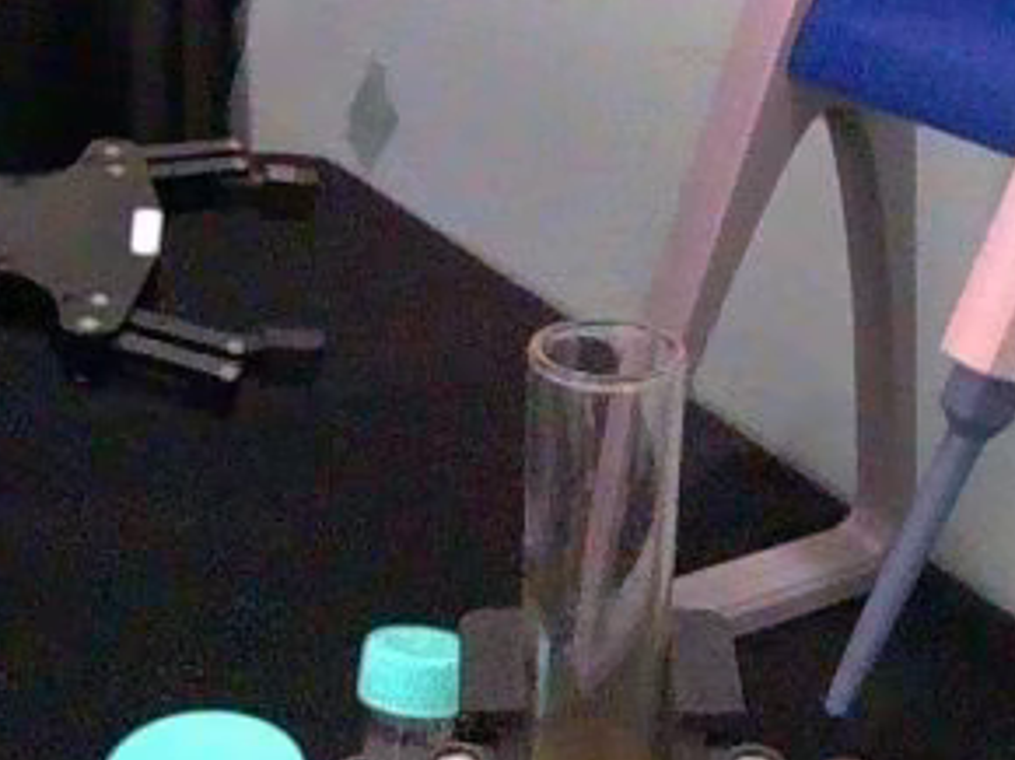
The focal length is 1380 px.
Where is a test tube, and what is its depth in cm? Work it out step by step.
Position in the image: (603, 404)
Opposite edges: (525, 622), (665, 630)
Apparent size = sqrt((665 - 525)**2 + (630 - 622)**2) = 140 px
Actual size ~ 1.4 cm
Distance = focal length * actual size / apparent size = 1380 * 1.4 / 140 = 13.8 cm
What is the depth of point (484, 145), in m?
0.79
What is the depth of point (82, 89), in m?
1.03
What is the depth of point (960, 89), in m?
0.36
